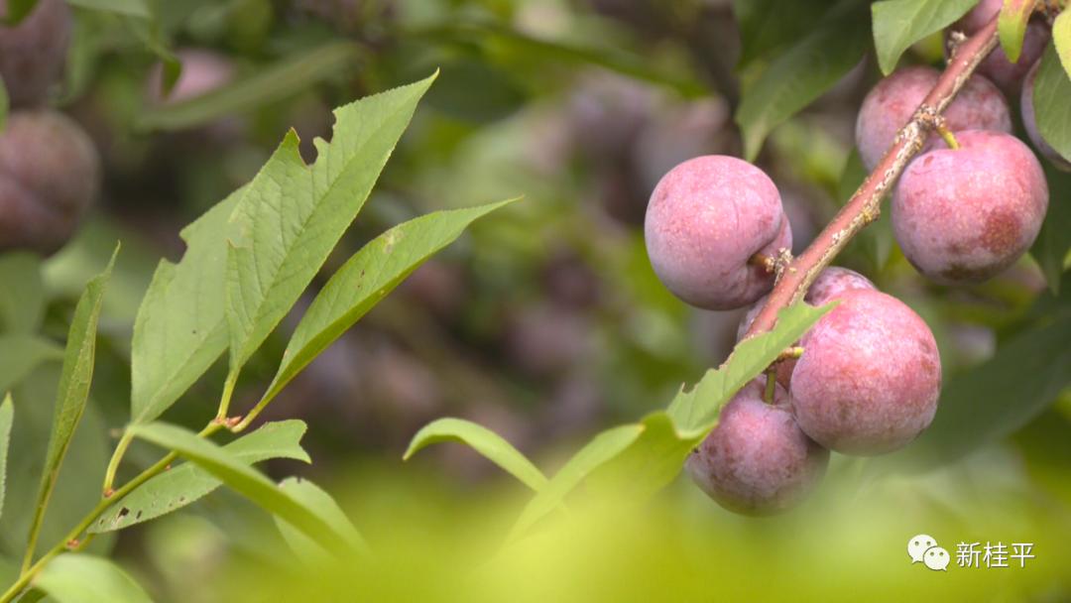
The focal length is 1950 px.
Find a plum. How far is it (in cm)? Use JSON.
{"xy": [867, 375], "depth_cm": 54.6}
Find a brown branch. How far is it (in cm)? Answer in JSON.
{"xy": [876, 180], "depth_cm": 58.5}
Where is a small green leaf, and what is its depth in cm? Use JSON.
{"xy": [71, 389], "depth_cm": 55.2}
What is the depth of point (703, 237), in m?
0.584
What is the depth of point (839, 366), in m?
0.546
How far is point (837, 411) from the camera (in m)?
0.546
